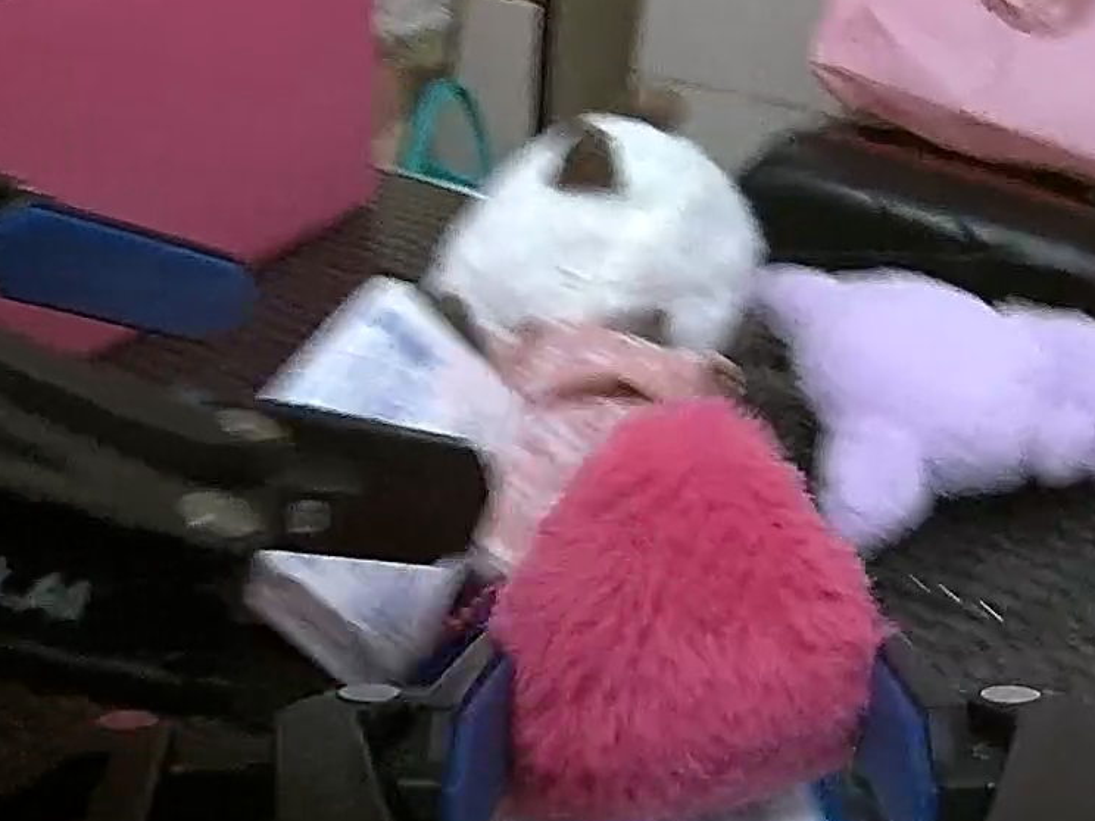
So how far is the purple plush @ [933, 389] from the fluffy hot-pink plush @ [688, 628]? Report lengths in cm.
The 3D distance between the purple plush @ [933, 389] and the fluffy hot-pink plush @ [688, 628] comes to 14.1 centimetres.

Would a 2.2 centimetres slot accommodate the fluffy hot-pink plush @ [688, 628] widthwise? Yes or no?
No.

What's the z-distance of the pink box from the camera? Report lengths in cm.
The camera is separated from the pink box by 26.5 centimetres.

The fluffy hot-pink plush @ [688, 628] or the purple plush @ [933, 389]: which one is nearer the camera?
Looking at the fluffy hot-pink plush @ [688, 628] and the purple plush @ [933, 389], the camera sits closer to the fluffy hot-pink plush.

